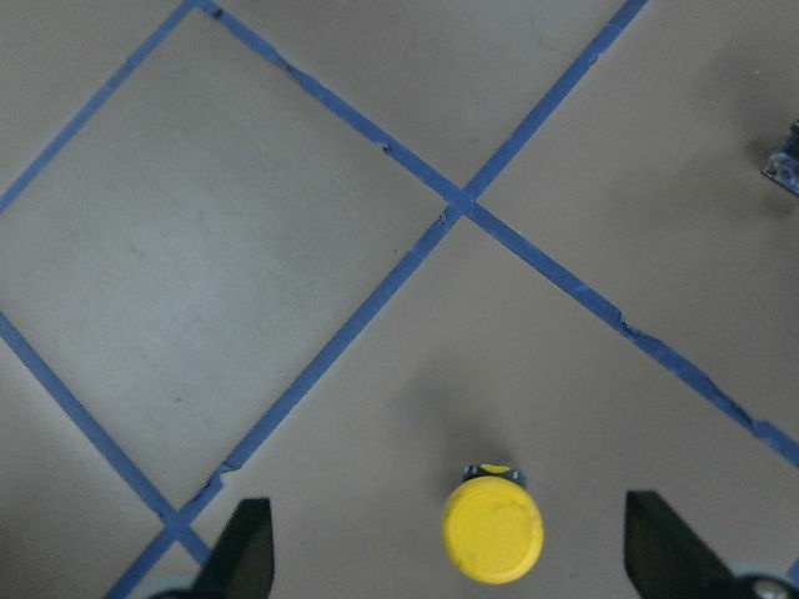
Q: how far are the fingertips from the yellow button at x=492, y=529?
10.2 cm
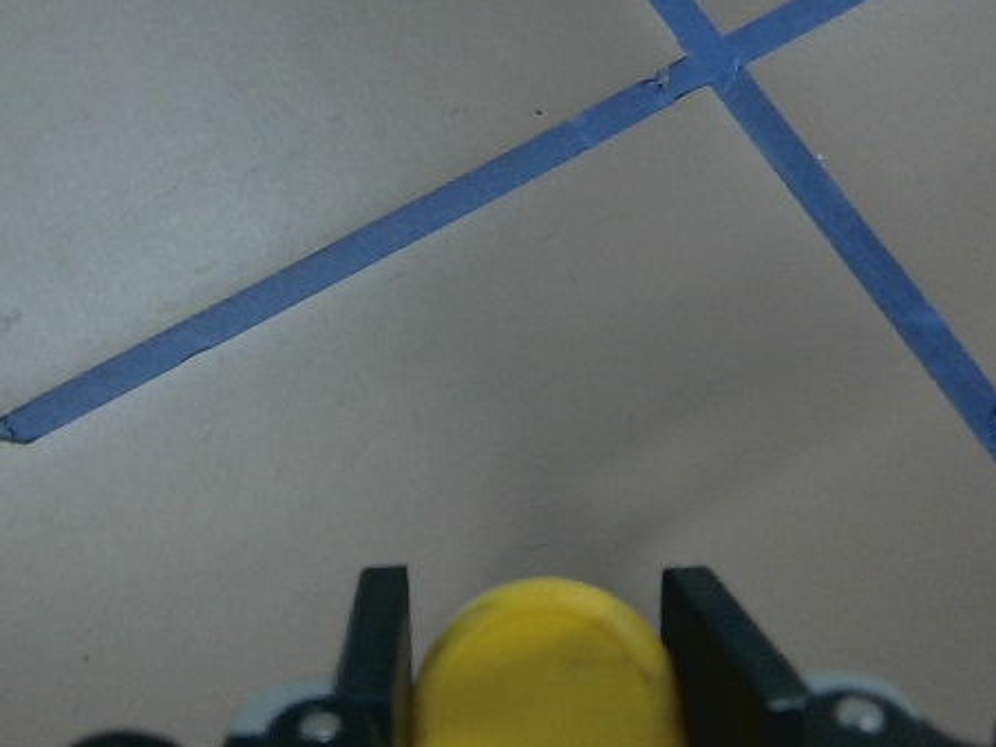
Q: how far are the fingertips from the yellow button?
2.3 cm
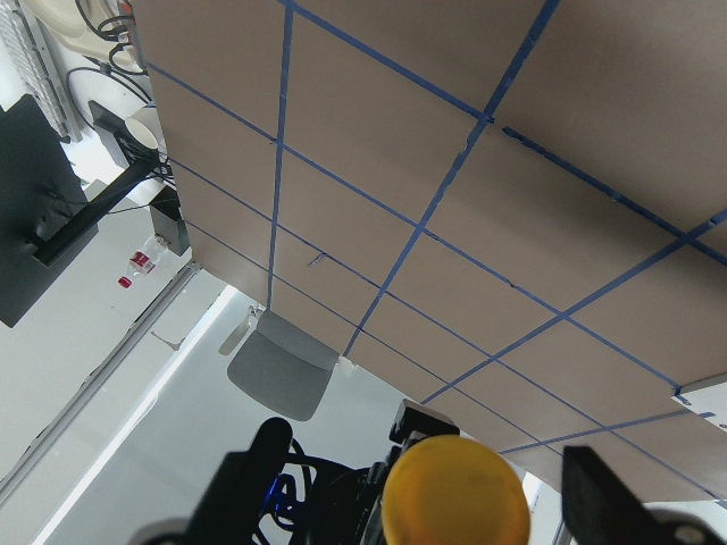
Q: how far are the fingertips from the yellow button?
2.5 cm
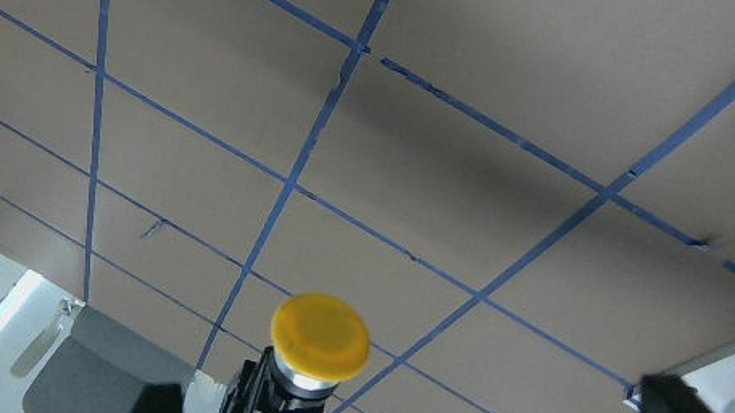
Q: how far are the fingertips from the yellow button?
21.8 cm
